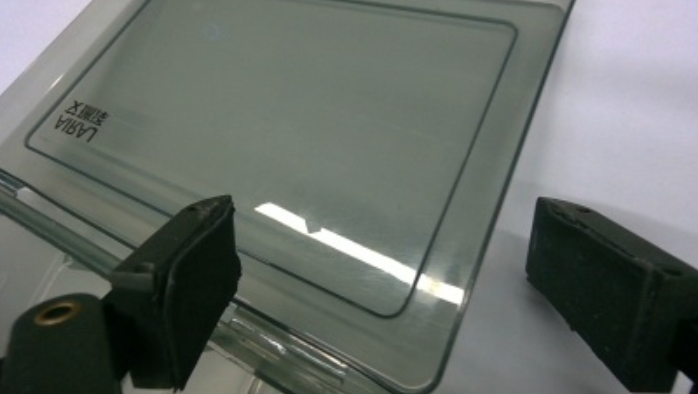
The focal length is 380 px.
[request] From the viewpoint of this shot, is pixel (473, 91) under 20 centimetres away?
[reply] yes
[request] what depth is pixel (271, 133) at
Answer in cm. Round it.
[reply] around 14 centimetres
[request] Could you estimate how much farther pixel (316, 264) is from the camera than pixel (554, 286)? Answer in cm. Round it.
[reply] around 4 centimetres
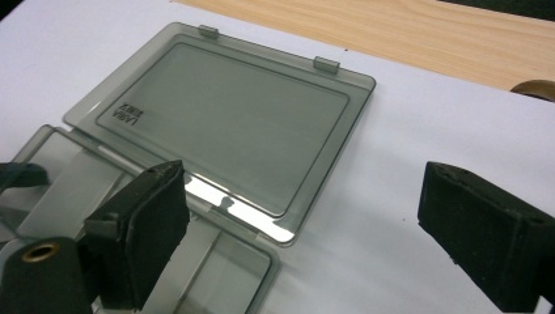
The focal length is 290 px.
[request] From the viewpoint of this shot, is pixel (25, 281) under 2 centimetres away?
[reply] no
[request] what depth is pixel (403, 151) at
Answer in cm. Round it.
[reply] around 19 centimetres
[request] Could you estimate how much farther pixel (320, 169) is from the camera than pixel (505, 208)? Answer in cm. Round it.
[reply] around 13 centimetres
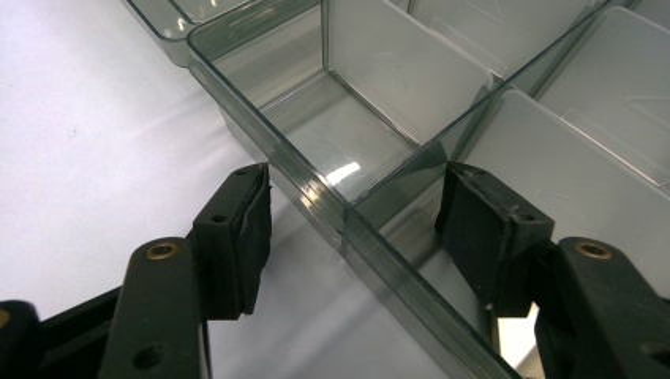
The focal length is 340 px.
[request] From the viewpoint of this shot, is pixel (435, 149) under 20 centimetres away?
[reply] yes
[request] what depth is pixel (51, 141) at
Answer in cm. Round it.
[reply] around 12 centimetres
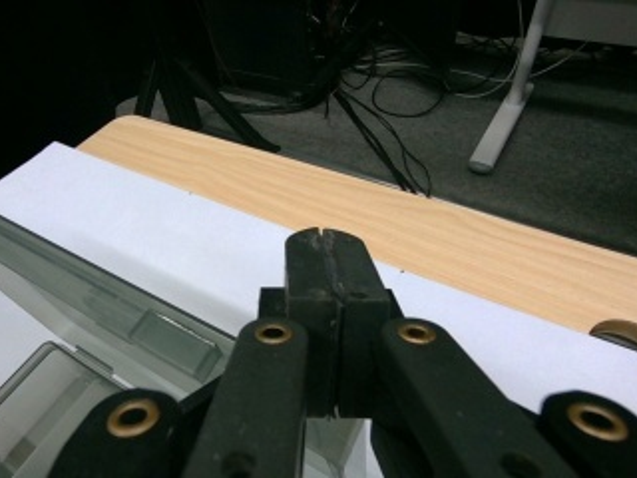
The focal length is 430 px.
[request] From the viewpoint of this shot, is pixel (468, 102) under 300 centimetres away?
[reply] yes
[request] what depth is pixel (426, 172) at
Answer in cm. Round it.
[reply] around 134 centimetres
